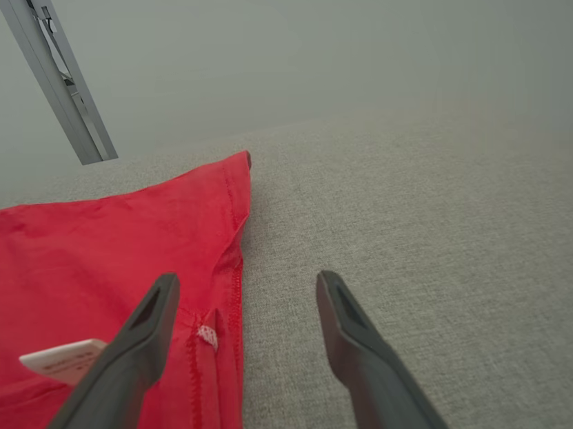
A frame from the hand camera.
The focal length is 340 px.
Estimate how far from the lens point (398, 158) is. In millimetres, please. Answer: 274 millimetres
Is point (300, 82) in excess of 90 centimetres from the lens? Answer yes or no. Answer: no
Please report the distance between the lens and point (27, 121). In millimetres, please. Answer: 564 millimetres
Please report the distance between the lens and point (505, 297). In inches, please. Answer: 6.3 inches
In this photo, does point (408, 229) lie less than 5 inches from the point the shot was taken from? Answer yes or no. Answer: no
